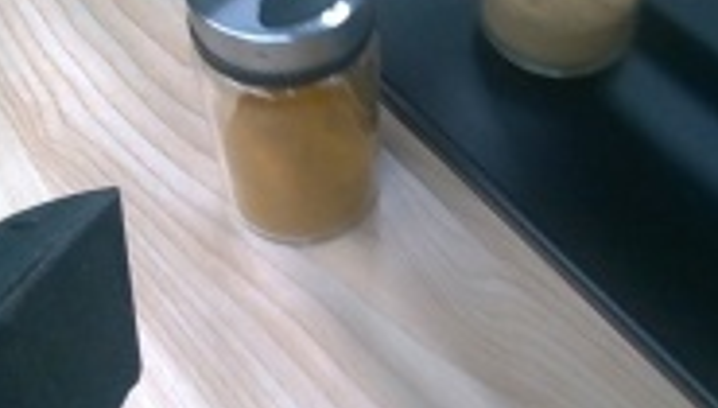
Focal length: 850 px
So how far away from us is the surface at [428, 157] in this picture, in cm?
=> 33.6 centimetres, roughly.
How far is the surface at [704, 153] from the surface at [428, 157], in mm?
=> It's about 112 millimetres.
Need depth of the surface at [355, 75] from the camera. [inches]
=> Roughly 10.6 inches from the viewpoint.
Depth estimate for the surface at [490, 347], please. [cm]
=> Around 28.8 centimetres.
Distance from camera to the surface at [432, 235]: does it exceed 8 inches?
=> yes
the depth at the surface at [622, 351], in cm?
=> About 28.5 centimetres from the camera.
